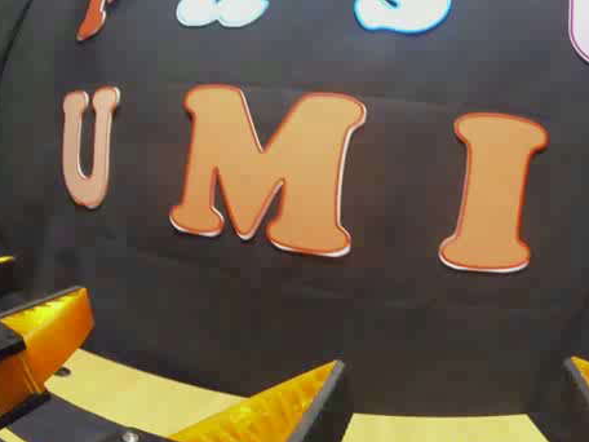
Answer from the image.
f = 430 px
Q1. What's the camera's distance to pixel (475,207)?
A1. It's roughly 0.623m from the lens.

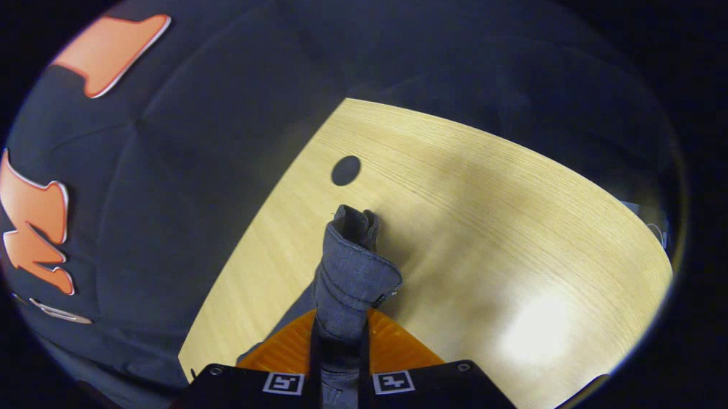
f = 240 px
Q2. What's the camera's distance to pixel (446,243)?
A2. It's roughly 0.217m from the lens.

